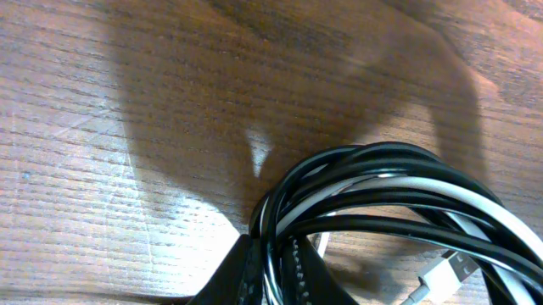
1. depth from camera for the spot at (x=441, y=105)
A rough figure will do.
9 cm
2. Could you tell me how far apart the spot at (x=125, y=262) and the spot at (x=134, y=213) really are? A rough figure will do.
2 cm
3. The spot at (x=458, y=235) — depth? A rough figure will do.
7 cm
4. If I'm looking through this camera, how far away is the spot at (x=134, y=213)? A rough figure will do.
9 cm
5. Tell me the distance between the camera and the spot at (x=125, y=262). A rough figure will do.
10 cm
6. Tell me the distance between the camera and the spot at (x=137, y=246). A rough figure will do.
10 cm
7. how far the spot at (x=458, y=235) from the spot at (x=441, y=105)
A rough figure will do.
4 cm
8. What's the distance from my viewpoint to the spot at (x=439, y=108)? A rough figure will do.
9 cm
